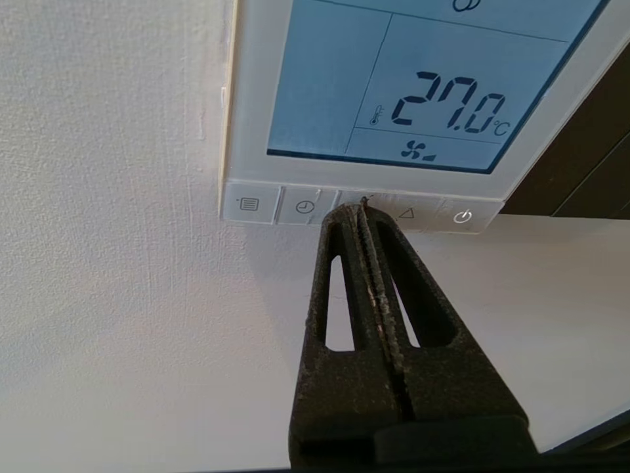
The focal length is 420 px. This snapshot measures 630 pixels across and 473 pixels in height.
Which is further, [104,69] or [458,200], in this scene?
[458,200]

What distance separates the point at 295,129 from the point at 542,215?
3.78 inches

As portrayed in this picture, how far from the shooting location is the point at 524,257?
179mm

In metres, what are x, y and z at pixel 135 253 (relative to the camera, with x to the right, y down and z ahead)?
(-0.060, 0.006, 0.138)

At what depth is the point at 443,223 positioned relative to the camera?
0.128 m

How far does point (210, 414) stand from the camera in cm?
23.9

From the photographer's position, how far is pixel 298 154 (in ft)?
0.337

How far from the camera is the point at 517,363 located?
10.38 inches

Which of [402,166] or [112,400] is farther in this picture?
[112,400]

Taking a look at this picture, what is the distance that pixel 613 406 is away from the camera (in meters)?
0.394

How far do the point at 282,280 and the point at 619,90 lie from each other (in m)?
0.118

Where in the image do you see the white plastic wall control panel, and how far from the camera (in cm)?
[396, 105], 9.7 cm

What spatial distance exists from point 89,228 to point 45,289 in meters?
0.036

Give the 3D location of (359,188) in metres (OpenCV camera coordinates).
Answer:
(0.012, -0.013, 0.114)

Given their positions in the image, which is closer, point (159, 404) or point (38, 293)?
point (38, 293)

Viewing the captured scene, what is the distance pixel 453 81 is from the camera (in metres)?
0.094

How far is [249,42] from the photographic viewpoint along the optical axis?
0.267 feet

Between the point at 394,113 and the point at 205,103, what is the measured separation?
0.047 meters
